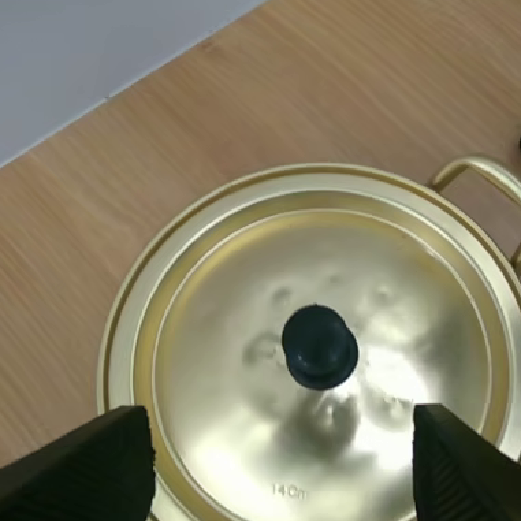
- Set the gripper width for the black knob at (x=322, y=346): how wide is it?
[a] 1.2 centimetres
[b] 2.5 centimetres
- b
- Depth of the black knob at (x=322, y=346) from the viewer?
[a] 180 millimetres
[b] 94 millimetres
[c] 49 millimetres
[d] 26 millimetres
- a
